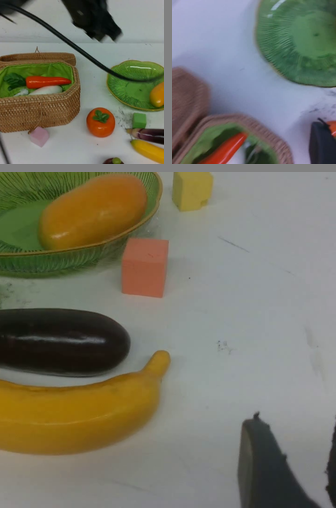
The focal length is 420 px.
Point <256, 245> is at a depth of 43.0 centimeters.
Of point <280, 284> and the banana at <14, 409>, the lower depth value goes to the banana at <14, 409>.
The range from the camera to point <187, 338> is 32.5 centimeters.
